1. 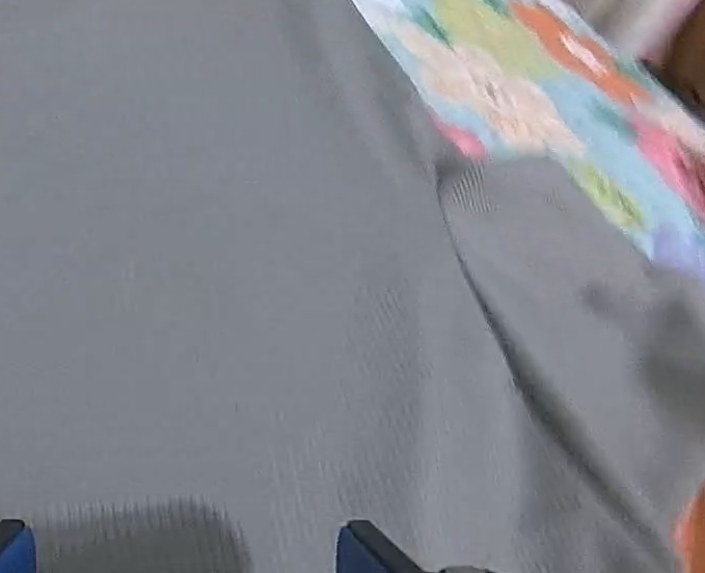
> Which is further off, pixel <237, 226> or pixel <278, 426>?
pixel <237, 226>
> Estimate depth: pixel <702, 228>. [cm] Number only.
52.5
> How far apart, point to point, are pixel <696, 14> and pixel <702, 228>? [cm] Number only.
62.8
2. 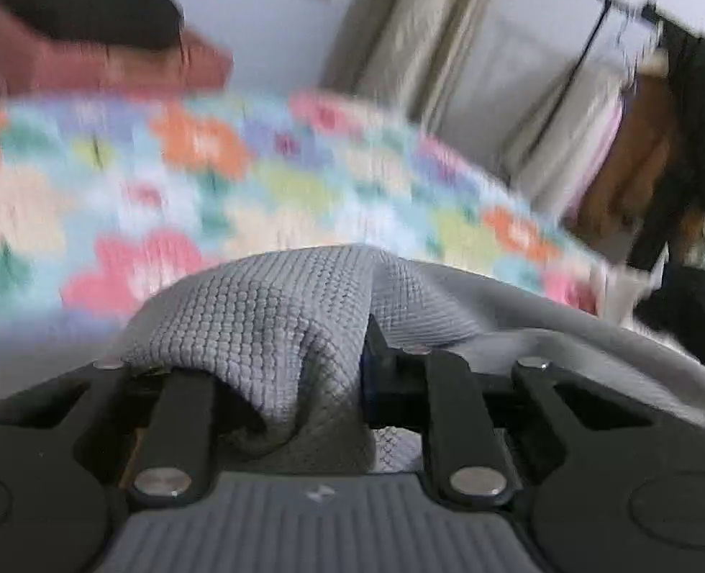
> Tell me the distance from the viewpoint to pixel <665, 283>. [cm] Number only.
67.4
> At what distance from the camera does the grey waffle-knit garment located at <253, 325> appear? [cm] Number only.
10.0
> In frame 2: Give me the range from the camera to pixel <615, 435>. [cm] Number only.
7.0
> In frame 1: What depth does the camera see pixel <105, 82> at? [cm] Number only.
27.2
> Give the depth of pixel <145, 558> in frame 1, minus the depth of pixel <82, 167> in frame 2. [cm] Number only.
-38.8
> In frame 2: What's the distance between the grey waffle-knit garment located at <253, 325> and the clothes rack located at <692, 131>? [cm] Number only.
126.3
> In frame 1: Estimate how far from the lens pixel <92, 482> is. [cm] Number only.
16.5
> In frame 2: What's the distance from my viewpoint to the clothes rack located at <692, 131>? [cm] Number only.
101.2
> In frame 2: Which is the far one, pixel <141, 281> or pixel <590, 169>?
pixel <590, 169>
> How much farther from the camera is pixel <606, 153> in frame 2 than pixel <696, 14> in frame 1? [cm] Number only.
17.2
